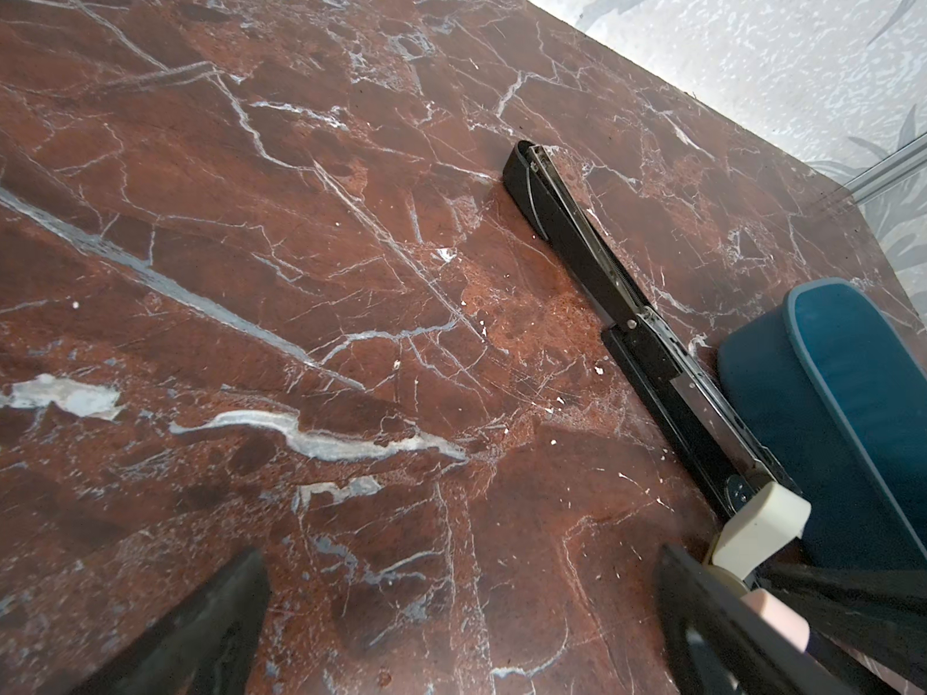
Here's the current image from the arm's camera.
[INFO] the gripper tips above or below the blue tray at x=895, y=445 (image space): below
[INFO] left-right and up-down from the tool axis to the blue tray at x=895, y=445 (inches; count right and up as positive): [14.5, -5.0]
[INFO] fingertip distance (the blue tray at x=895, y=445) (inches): 17.0
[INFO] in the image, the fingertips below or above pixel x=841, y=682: above
